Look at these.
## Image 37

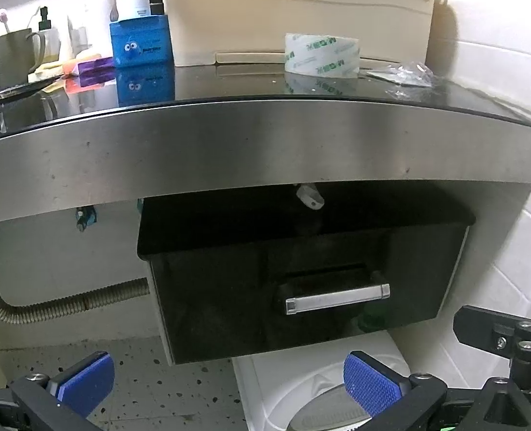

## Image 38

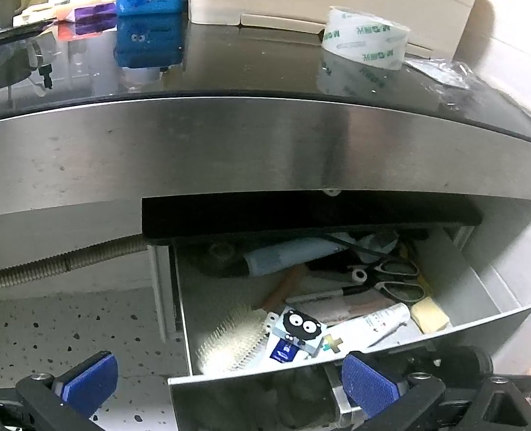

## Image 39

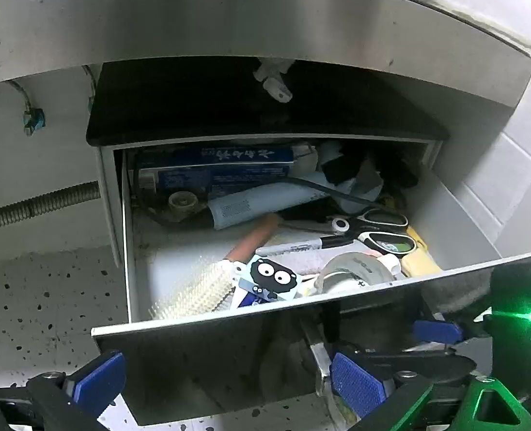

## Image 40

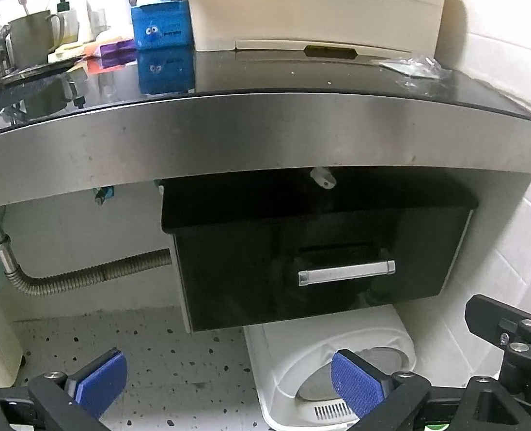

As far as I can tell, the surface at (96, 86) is 34.4 cm from the camera.
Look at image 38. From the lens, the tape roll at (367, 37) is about 31.2 cm away.
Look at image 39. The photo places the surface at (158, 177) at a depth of 43.2 cm.
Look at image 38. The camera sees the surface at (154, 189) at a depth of 23.9 cm.
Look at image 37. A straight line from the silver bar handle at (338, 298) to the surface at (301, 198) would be 14.7 cm long.
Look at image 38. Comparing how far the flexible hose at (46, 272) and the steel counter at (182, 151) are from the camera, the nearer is the steel counter.
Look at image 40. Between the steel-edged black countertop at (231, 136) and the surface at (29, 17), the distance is 58.8 cm.
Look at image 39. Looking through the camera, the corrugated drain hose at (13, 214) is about 60.6 cm away.
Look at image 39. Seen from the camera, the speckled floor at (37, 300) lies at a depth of 86.9 cm.
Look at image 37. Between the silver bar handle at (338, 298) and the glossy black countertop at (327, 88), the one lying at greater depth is the silver bar handle.
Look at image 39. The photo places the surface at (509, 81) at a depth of 32.5 cm.
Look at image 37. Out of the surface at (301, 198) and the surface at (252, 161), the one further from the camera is the surface at (301, 198).
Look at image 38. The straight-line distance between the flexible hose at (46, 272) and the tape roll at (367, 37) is 70.9 cm.
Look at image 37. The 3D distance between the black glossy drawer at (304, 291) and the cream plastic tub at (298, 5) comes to 39.1 cm.
